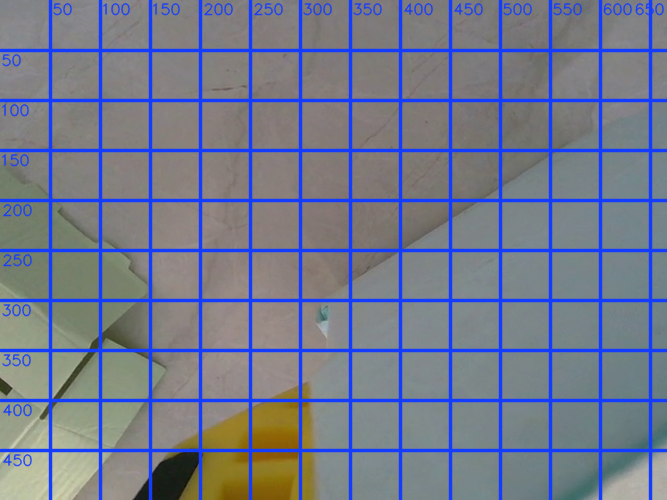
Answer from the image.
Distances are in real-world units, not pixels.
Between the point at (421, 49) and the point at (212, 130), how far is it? 11.1 cm
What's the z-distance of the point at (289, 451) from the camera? 7.2 cm
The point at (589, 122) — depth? 20.2 cm
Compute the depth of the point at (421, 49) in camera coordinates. 19.9 cm
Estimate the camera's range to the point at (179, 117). 20.2 cm
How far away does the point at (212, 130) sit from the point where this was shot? 20.3 cm
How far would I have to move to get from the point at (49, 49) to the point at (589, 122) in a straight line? 27.0 cm
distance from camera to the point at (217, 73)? 20.0 cm
